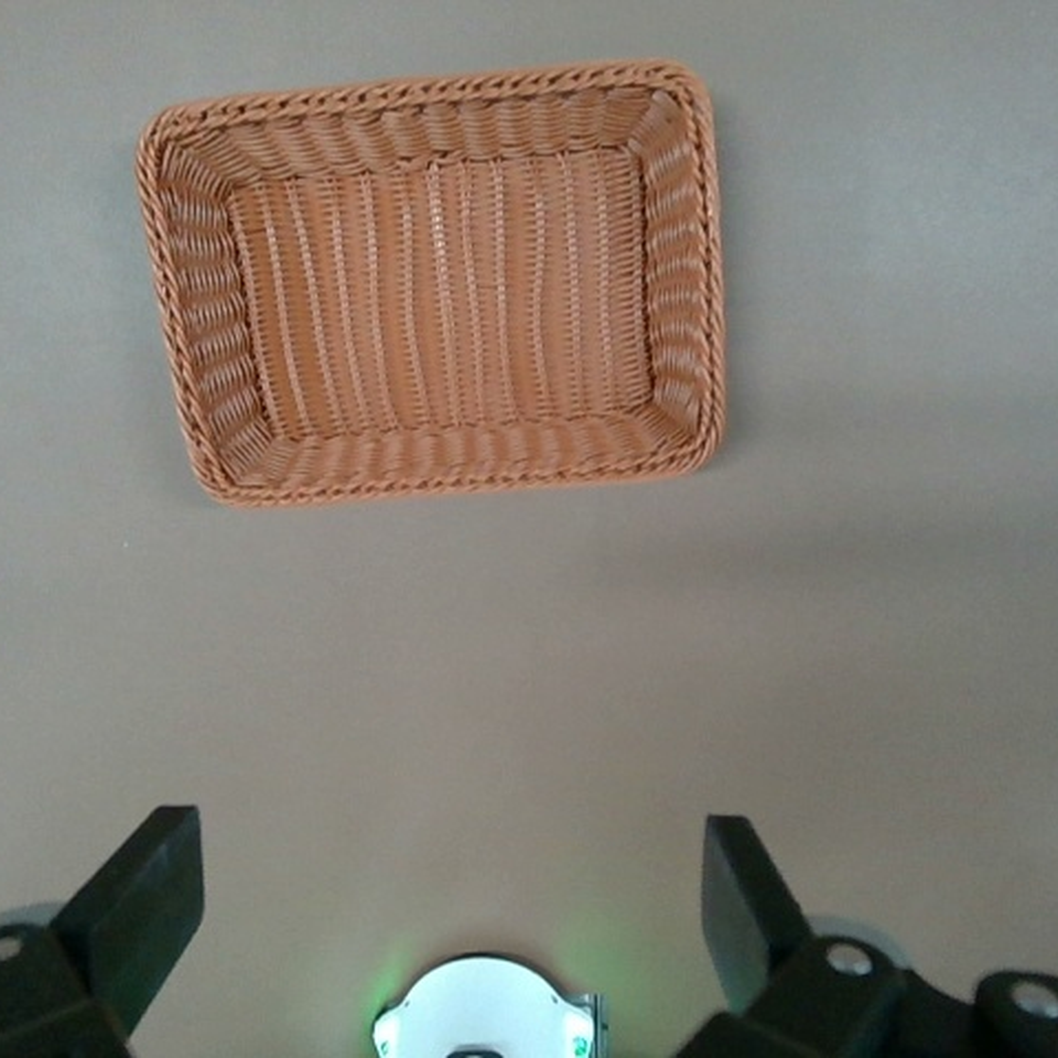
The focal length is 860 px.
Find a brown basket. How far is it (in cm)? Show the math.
Location: (444, 285)
Endpoints: (162, 308), (718, 263)
Size in the image = √((718 - 162)² + (308 - 263)²) = 558 px
Real size ≈ 34.2 cm
Depth = focal length × real size / size in the image = 860 × 34.2 / 558 = 52.7 cm
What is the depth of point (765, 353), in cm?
59.0
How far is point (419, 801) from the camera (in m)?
0.682
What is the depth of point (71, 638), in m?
0.650
